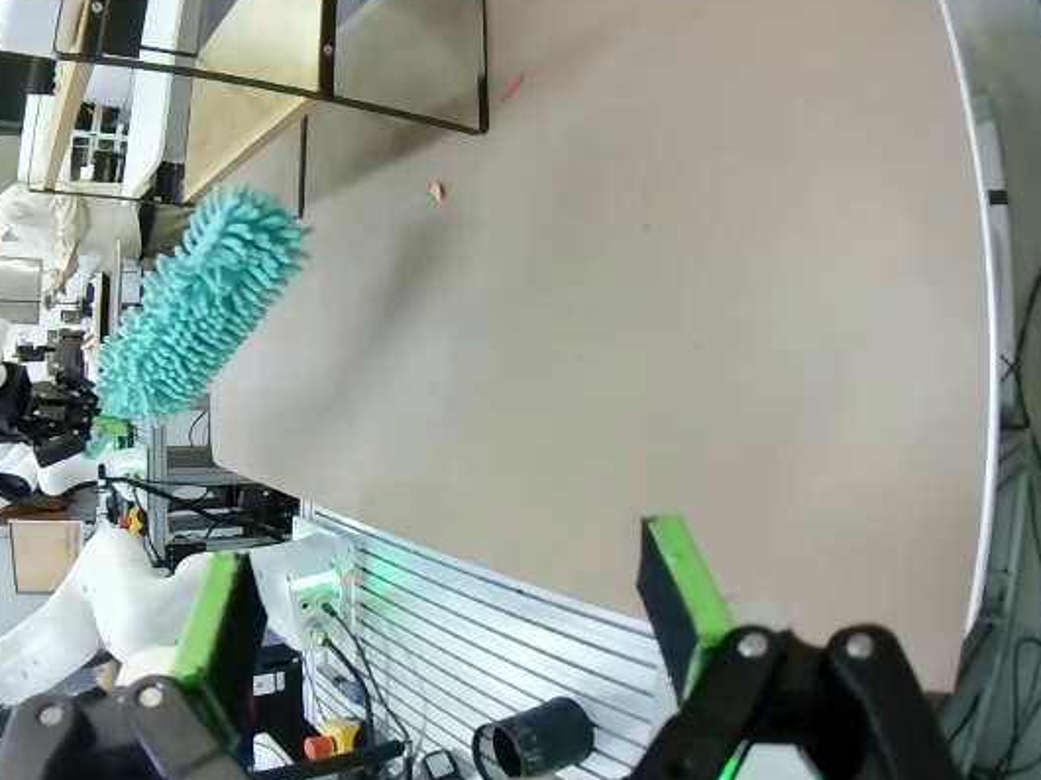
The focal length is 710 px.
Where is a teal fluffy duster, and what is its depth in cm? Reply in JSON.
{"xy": [211, 293], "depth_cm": 59.3}
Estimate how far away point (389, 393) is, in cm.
72.2
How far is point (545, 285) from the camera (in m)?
0.536
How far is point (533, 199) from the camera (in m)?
0.551
